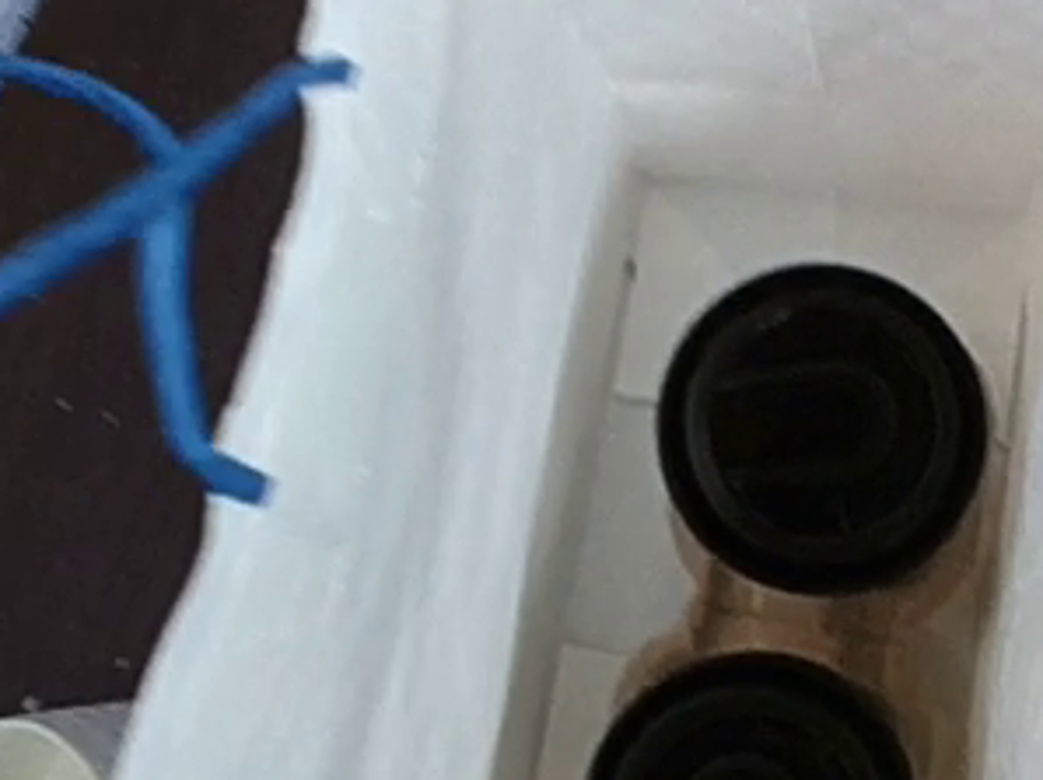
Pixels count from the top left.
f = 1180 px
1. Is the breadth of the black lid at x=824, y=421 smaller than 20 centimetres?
yes
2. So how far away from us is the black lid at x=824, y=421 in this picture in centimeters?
about 29.6 centimetres
